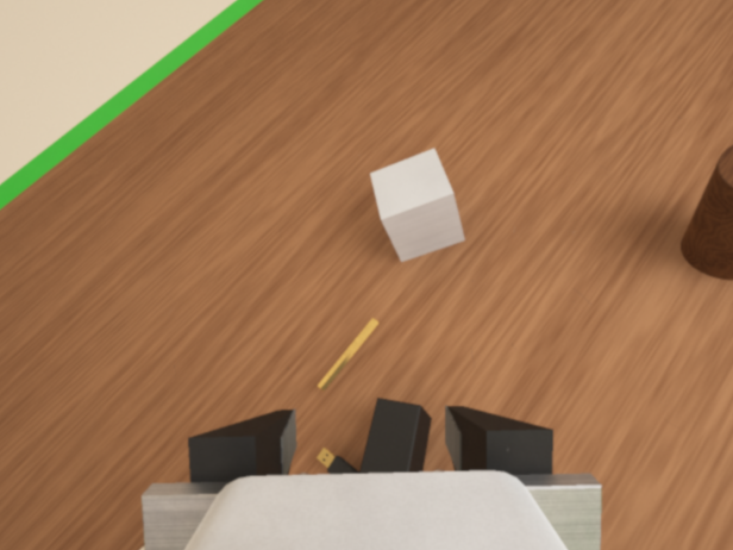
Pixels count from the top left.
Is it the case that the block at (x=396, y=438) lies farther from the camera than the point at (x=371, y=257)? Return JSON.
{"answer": false}
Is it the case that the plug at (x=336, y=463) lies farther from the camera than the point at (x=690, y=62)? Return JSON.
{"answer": false}
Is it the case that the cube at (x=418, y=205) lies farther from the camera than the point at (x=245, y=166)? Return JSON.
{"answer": false}
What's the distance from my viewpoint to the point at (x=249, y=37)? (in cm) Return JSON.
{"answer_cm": 80.9}
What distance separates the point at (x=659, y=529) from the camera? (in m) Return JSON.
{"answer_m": 0.195}
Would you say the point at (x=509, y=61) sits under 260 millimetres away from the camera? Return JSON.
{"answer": false}
